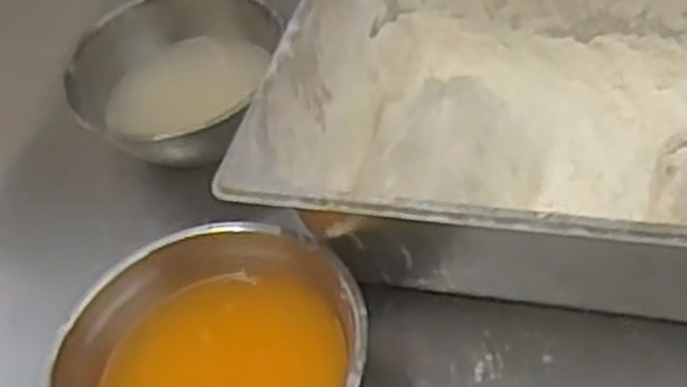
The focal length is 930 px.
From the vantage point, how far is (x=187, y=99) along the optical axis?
86.9 centimetres

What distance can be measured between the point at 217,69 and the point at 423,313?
31.0cm

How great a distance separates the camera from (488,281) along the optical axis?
0.675 m

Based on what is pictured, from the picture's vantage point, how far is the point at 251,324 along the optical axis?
2.268ft

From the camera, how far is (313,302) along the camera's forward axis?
2.265 feet

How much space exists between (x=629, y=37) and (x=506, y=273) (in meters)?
0.287

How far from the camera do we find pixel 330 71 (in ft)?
2.520

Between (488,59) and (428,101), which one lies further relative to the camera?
(488,59)

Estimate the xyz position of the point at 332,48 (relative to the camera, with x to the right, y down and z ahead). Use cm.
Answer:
(-0.7, -11.7, 77.1)

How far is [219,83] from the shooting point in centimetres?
87.4

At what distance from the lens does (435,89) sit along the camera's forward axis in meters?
0.702

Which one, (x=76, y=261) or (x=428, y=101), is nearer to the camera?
(x=428, y=101)

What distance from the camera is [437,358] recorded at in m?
0.689

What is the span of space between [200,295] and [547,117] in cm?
33.4

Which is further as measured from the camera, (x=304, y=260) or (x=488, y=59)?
(x=488, y=59)

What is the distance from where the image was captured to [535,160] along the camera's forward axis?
77.6cm

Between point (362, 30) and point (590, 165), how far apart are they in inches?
9.01

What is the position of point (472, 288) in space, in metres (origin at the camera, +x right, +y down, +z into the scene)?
(0.097, 0.071, 0.691)

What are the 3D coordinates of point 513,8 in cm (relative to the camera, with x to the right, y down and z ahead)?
(15.2, -16.6, 82.3)

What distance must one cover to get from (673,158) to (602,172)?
6.2 cm

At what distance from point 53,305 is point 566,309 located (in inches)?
15.94
